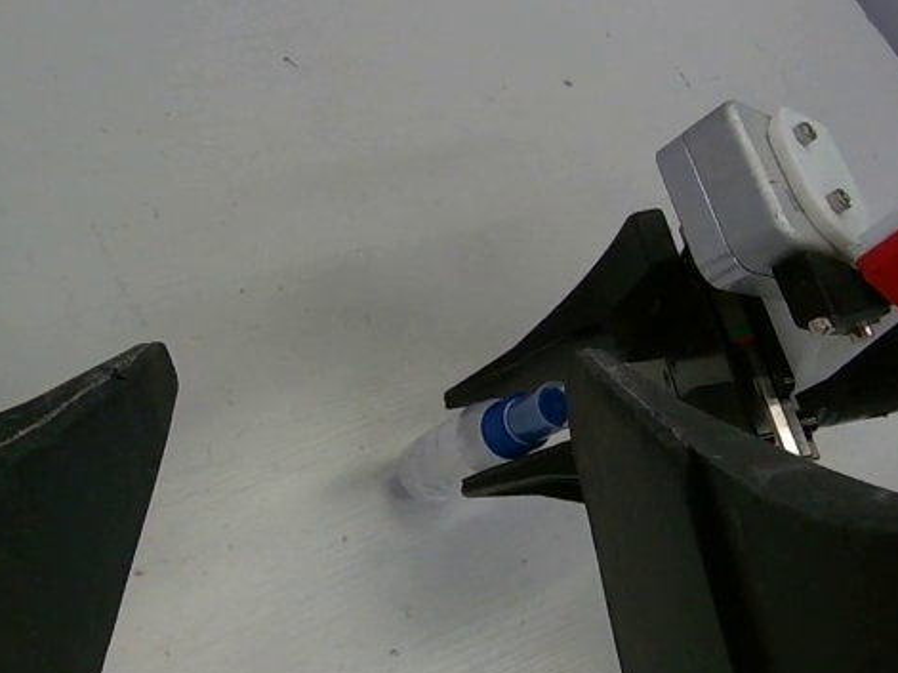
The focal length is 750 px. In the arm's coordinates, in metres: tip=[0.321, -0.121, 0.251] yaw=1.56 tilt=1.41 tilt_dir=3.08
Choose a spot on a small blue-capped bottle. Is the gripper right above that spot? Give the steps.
Small blue-capped bottle: at (490, 433)
Going straight down, the gripper lands at: (227, 553)
Offset right in the image ≈ 0.081 m
Offset up in the image ≈ 0.030 m
Image right, in the arm's axes = (cos(yaw), sin(yaw)) = (cos(1.56), sin(1.56)) = (0.011, 1.000)
Image up, in the arm's axes = (-sin(yaw), cos(yaw)) = (-1.000, 0.011)
Move = offset right × image right + offset up × image up = 0.081 × (0.011, 1.000) + 0.030 × (-1.000, 0.011) = (-0.029, 0.081) m
Goal = tip + move = (0.321, -0.121) + (-0.029, 0.081) = (0.292, -0.040) m
Length of the move = √((-0.029)² + 0.081²) = 0.086 m
Lined up (within 0.02 m)? 0.086 ≥ 0.02, so no
